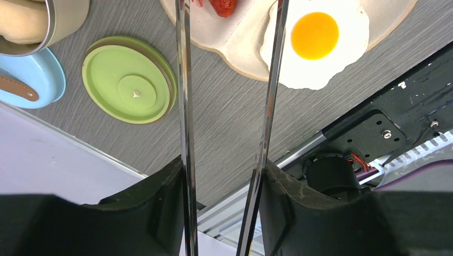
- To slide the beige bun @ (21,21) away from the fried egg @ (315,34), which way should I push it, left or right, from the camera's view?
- Left
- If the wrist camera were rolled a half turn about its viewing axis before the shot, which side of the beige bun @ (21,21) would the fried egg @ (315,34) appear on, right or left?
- Left
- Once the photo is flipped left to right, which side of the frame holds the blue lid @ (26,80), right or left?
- Right
